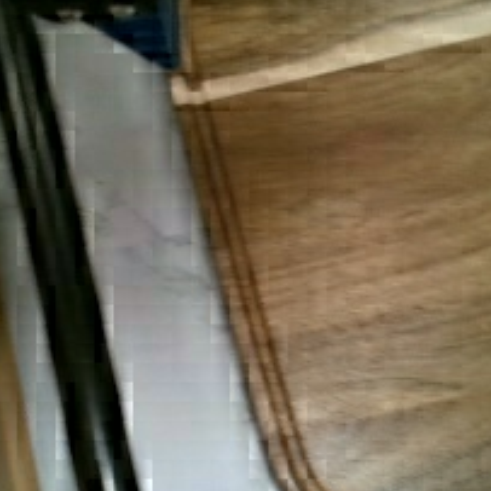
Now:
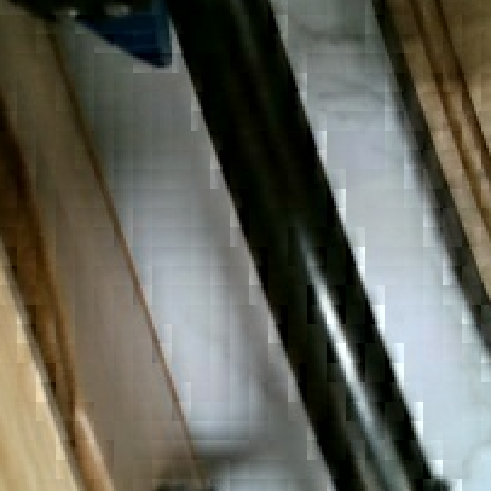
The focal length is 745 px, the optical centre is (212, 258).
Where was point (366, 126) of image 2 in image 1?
[193, 305]
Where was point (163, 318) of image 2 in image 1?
[33, 432]
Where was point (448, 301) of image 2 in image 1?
[242, 434]
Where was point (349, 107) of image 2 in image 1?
[183, 290]
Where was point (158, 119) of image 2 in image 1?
hidden
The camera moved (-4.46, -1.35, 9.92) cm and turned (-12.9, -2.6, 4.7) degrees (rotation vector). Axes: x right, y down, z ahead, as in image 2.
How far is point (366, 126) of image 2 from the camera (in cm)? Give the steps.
Match in image 1: (193, 305)
Lens distortion: small
With the camera's turn undone = (193, 305) rotated by (12.9, 2.6, -4.7) degrees = (224, 136)
Shift in x = 224 − 366 = -142 px
Pixels from centre = 224 − 212 = 12 px
Depth = (focal length × move right − pixels from centre × move ahead) / shift = (745 × (-4.46) − 12 × 9.92) / (-142) = (-3322.7 − 119.04) / (-142) = -3441.74 / (-142) = 24.2 cm
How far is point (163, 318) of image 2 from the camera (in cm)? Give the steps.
Match in image 1: (33, 432)
Lens distortion: small
With the camera's turn undone = (33, 432) rotated by (12.9, 2.6, -4.7) degrees = (80, 273)
Shift in x = 80 − 163 = -83 px
Pixels from centre = 80 − 212 = -132 px
Depth = (focal length × move right − pixels from centre × move ahead) / shift = (745 × (-4.46) − (-132) × 9.92) / (-83) = (-3322.7 − (-1309.44)) / (-83) = -2013.26 / (-83) = 24.3 cm
